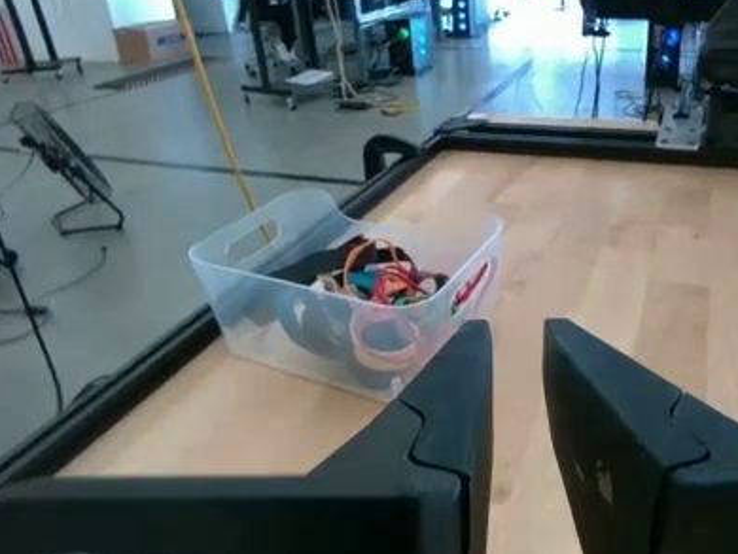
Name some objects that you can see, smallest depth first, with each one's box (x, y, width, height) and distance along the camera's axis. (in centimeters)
- clear plastic bin: [189, 189, 314, 212]; 36.0 cm
- black floor fan: [9, 102, 116, 134]; 262.5 cm
- cardboard box: [115, 21, 72, 43]; 560.0 cm

